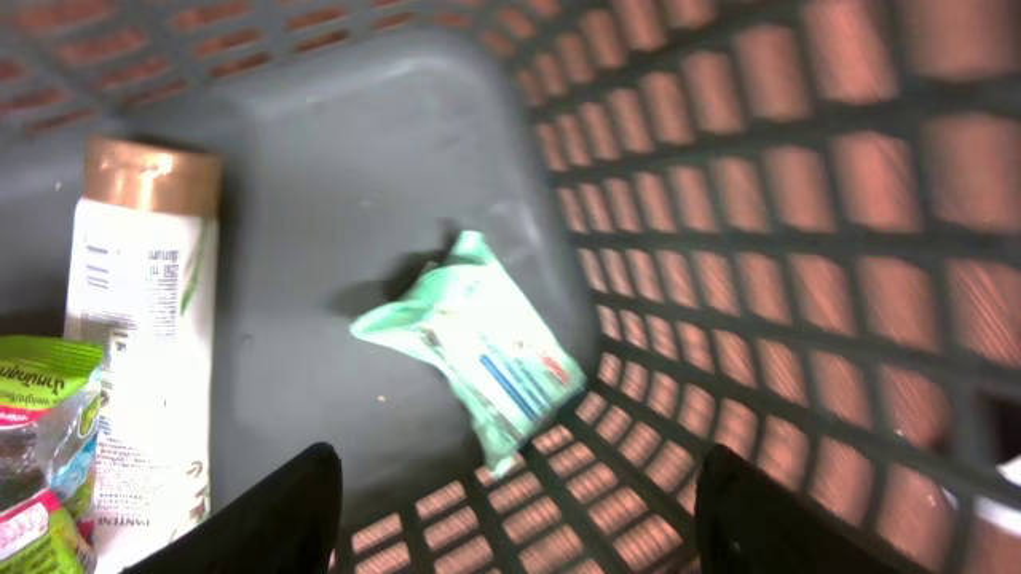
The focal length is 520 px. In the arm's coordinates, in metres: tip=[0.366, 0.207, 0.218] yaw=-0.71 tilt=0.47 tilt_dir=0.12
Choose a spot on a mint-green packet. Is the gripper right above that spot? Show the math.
Mint-green packet: at (463, 321)
Where the gripper would land: (402, 322)
Error right in the picture: about 0.031 m
Error up in the picture: about -0.001 m
Picture right, in the arm's axes = (cos(yaw), sin(yaw)) = (cos(-0.71), sin(-0.71)) = (0.758, -0.652)
Picture up, in the arm's axes = (-sin(yaw), cos(yaw)) = (0.652, 0.758)
Move = error right * picture right + error up * picture up = 0.031 * (0.758, -0.652) + (-0.001) * (0.652, 0.758) = (0.023, -0.021) m
Goal = tip + move = (0.366, 0.207) + (0.023, -0.021) = (0.389, 0.186) m
Length of the move = sqrt(0.023^2 + (-0.021)^2) = 0.031 m
Lined up (within 0.02 m)? 0.031 >= 0.02, so no
